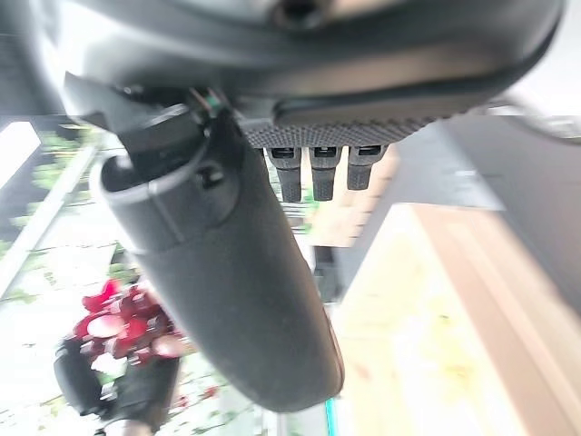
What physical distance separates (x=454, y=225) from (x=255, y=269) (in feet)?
1.254

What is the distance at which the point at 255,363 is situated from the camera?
76 mm

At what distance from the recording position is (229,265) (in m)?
0.061

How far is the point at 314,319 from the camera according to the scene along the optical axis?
0.080 m

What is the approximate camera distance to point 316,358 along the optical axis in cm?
8.5

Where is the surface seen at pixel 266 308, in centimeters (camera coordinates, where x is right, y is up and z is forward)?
(-0.6, -2.1, 6.8)

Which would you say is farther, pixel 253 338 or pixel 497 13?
pixel 253 338

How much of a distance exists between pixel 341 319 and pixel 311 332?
0.515 metres

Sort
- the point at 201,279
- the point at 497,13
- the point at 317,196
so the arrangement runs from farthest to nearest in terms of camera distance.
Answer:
the point at 317,196 → the point at 201,279 → the point at 497,13

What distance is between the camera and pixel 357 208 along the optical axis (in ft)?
2.425

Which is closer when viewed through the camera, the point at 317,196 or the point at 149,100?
the point at 149,100

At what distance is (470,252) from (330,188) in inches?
10.34

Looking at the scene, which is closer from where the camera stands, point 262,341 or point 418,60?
point 418,60

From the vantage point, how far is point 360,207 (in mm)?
737

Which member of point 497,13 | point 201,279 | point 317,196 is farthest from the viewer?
point 317,196

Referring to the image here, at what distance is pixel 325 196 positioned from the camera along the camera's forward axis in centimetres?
17.6

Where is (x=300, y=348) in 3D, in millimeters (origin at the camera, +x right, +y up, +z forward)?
(3, -35, 79)

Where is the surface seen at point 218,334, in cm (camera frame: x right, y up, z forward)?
(-1.8, -2.7, 6.9)

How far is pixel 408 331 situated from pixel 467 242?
0.850 feet

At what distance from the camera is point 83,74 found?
47 millimetres

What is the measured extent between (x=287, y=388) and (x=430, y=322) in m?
0.469

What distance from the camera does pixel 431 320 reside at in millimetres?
465
